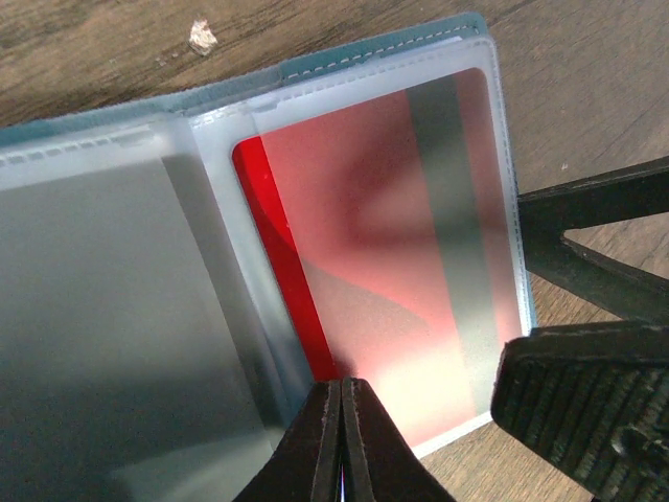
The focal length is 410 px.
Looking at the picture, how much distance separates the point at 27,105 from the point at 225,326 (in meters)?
0.049

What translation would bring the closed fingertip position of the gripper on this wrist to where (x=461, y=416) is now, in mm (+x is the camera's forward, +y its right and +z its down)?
(12, 32, 8)

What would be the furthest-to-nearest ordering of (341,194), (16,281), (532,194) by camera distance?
(532,194) > (341,194) > (16,281)

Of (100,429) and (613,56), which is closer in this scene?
(100,429)

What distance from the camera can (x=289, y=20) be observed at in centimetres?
8.5

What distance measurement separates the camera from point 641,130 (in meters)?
0.158

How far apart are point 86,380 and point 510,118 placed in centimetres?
12.3

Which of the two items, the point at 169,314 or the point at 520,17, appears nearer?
the point at 169,314

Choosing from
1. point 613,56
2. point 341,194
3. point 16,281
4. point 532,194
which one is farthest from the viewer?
point 613,56

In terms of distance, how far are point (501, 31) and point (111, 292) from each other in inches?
4.65

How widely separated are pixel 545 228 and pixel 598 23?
8.6 cm

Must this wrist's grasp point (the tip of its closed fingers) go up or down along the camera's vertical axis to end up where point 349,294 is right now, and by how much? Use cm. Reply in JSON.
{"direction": "up", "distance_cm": 2.6}

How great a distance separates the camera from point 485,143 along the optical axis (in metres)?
0.087

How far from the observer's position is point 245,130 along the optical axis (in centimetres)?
7.2

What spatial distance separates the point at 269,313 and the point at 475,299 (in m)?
0.049

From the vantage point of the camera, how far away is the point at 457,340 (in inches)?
3.92

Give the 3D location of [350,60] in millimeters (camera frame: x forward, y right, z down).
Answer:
(89, 3, -42)

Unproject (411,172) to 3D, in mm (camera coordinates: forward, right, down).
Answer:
(83, 15, -17)

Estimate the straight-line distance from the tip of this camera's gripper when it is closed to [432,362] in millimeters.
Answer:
24

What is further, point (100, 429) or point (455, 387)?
point (455, 387)

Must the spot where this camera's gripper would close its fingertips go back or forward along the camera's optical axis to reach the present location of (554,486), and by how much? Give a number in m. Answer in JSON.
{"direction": "forward", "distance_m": 0.069}

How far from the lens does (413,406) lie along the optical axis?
0.101 metres

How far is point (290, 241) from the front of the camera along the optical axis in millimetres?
80

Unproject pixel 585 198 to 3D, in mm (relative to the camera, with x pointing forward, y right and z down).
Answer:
(94, 57, -13)

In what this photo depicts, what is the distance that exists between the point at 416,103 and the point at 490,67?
0.058ft

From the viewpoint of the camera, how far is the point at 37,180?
5.6cm

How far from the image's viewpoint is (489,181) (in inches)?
3.53
